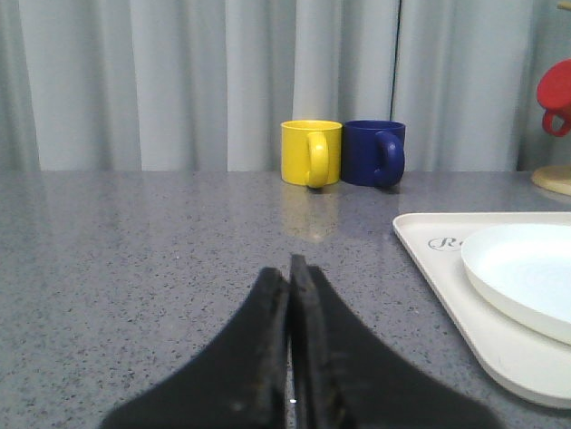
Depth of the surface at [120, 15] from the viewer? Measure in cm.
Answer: roughly 65.5 centimeters
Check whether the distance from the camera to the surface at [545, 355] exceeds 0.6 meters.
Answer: no
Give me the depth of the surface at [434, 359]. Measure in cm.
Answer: roughly 26.9 centimeters
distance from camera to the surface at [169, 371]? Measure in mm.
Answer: roughly 260 millimeters
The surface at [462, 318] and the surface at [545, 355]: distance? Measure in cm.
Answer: roughly 5.2 centimeters
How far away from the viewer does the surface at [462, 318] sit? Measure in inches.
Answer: roughly 12.1 inches
